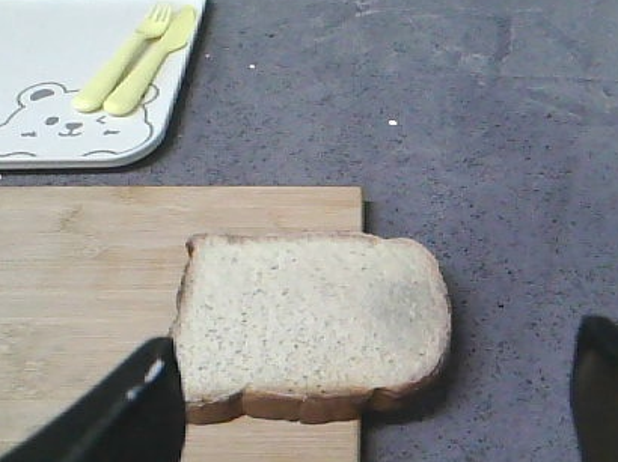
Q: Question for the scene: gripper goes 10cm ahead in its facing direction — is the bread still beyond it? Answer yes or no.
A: yes
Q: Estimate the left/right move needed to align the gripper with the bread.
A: left 3.7cm
